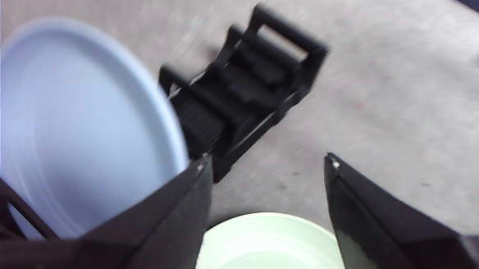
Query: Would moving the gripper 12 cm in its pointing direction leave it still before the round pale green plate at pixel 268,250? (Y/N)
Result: Y
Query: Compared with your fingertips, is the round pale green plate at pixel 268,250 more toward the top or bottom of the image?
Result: bottom
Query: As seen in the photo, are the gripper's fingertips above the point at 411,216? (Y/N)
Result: Y
